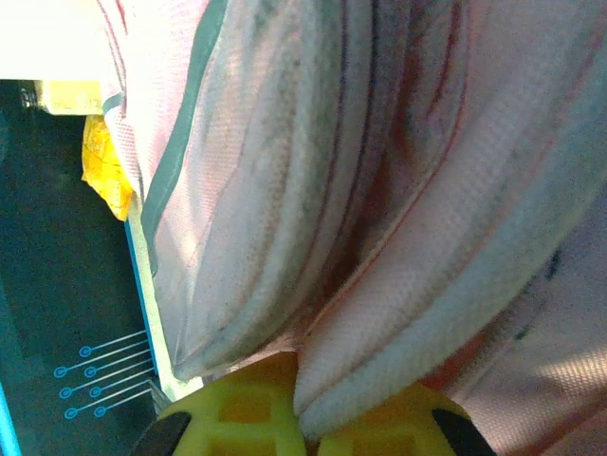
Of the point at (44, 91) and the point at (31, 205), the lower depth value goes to the point at (44, 91).
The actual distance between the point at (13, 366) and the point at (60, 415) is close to 11.0 centimeters.
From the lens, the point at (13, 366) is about 54.4 centimeters away.
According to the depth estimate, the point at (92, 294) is 60.4 centimeters from the camera.
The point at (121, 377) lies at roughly 64.2 centimeters from the camera.
